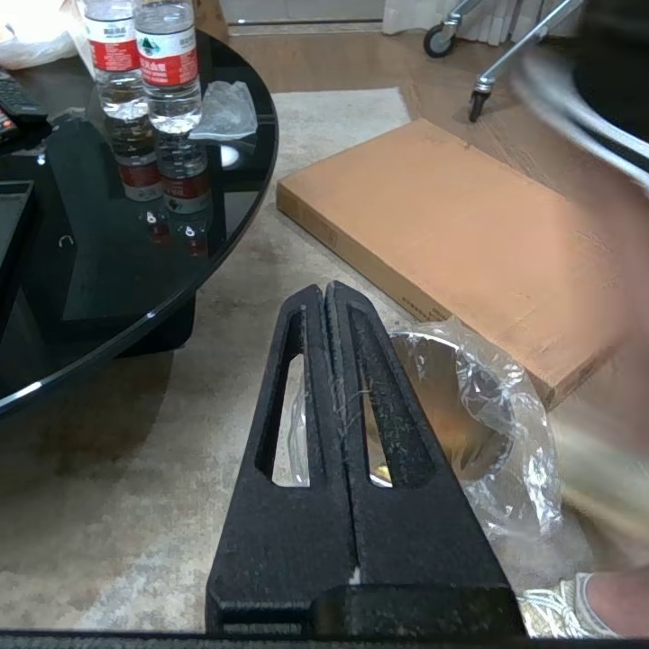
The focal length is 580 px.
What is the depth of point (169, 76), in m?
0.65
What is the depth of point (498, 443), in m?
0.59
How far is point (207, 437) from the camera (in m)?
0.91
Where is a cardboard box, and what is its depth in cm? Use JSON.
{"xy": [470, 242], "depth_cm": 111.8}
